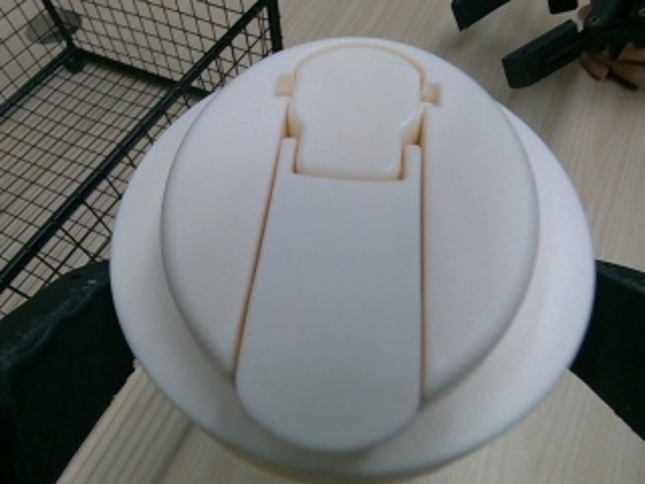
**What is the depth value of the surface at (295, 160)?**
6.5 centimeters

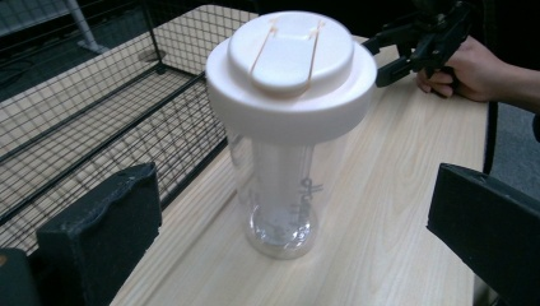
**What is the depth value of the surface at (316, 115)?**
11.4 centimeters

